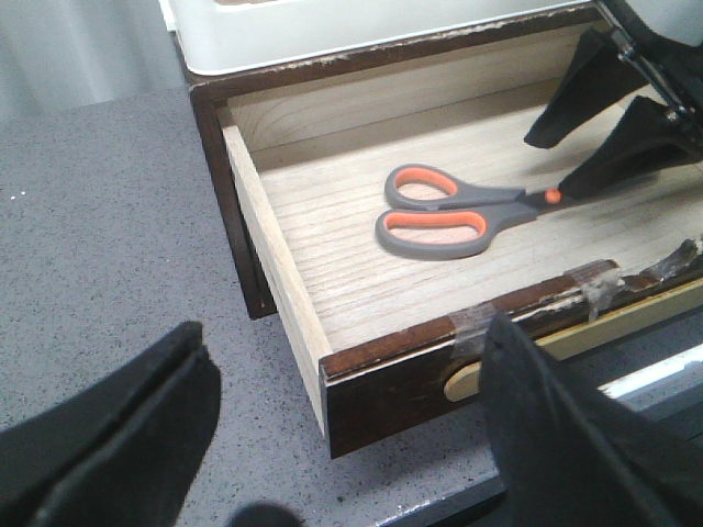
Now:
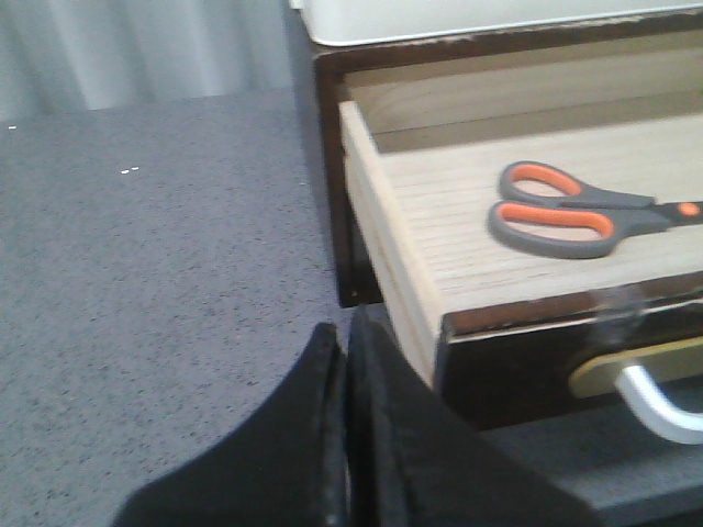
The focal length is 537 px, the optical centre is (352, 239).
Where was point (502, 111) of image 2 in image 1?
[385, 114]
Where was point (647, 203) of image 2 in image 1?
[518, 195]
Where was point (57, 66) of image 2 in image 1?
out of view
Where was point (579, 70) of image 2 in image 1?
[452, 70]
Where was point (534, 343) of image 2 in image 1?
[405, 369]
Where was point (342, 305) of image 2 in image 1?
[251, 317]
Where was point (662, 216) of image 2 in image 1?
[530, 207]
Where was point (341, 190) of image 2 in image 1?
[233, 211]
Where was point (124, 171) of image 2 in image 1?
[12, 197]
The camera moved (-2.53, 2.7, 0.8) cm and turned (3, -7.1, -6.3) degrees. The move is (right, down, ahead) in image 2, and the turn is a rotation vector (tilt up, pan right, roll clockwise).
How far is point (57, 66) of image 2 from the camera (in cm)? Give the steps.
Same point in image 1: out of view, so can't triangulate
Estimated depth ≈ 69.8 cm
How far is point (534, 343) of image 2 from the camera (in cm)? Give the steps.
Same point in image 1: (405, 369)
Lens distortion: small
Without the rotation = (405, 369) rotated by (-3, 7.1, 6.3) degrees = (458, 411)
Disparity in x = 458 - 534 = -76 px
Pixels from centre = 458 - 352 = 106 px
Depth = (focal length · move right - pixels from centre · move ahead) / disparity = (537 · (-2.53) - 106 · 0.8) / (-76) = (-1358.61 - 84.8) / (-76) = -1443.41 / (-76) = 19.0 cm
